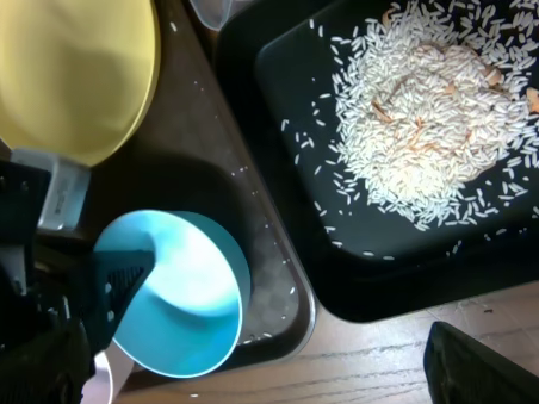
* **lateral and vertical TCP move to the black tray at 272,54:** Right: 1.2 cm, then up: 6.1 cm
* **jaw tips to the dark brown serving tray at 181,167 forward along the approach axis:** 20.2 cm
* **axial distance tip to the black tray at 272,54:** 19.3 cm
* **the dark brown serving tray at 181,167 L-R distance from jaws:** Left: 5.3 cm
